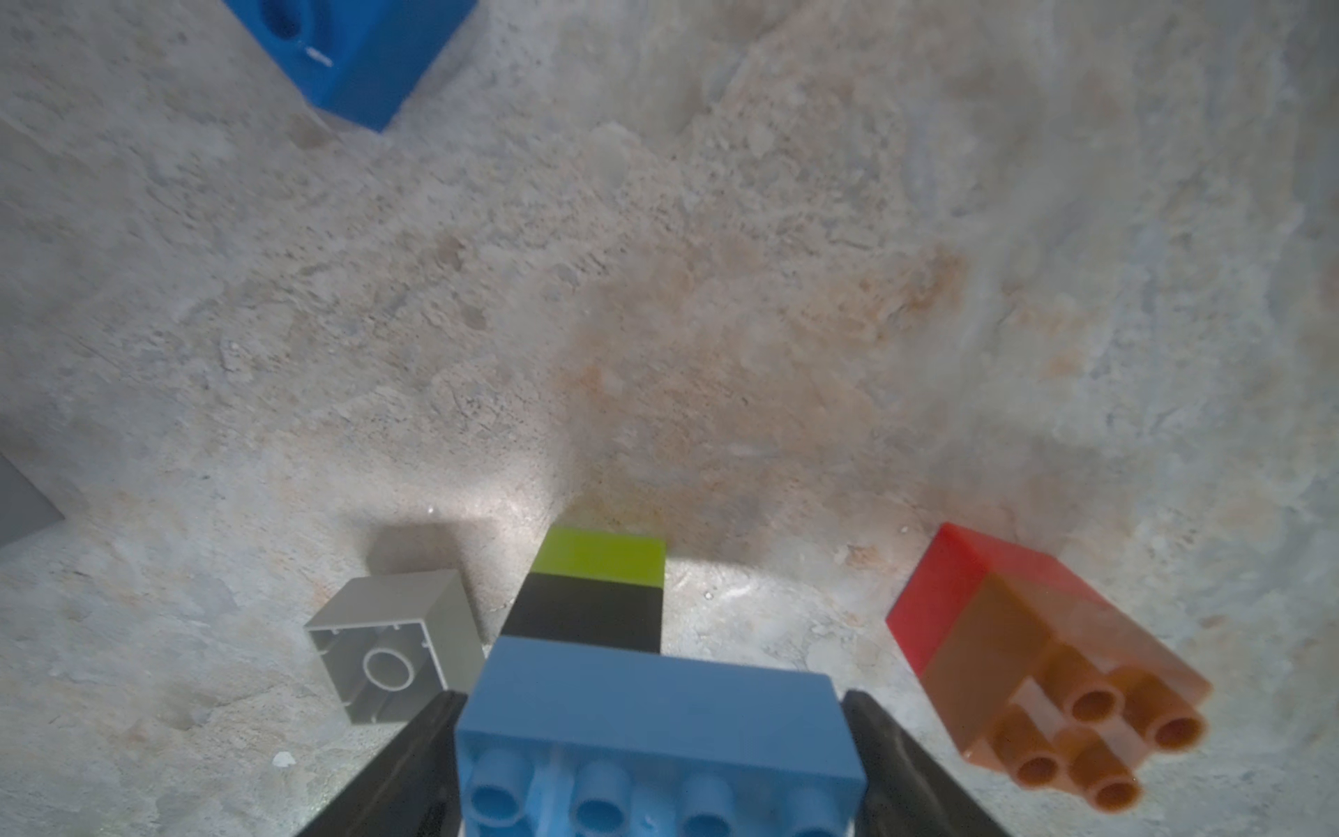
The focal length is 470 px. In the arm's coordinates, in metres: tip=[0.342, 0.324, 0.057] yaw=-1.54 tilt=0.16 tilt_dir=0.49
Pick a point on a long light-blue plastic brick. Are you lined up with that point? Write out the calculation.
Long light-blue plastic brick: pixel (651, 695)
Where the gripper would land: (662, 585)
Offset right in the picture ≈ 0.002 m
Offset up in the picture ≈ 0.019 m (measured parallel to the ground, though from here the point appears below the landing spot)
Picture right, in the arm's axes = (cos(yaw), sin(yaw)) = (cos(-1.54), sin(-1.54)) = (0.031, -1.000)
Picture up, in the arm's axes = (-sin(yaw), cos(yaw)) = (1.000, 0.031)
Move = offset right × picture right + offset up × picture up = 0.002 × (0.031, -1.000) + 0.019 × (1.000, 0.031) = (0.019, -0.001) m
Target = tip + move = (0.342, 0.324) + (0.019, -0.001) = (0.361, 0.323) m
Length of the move = √(0.019² + (-0.001)²) = 0.019 m
Lined up (within 0.02 m)? 0.019 < 0.02, so yes
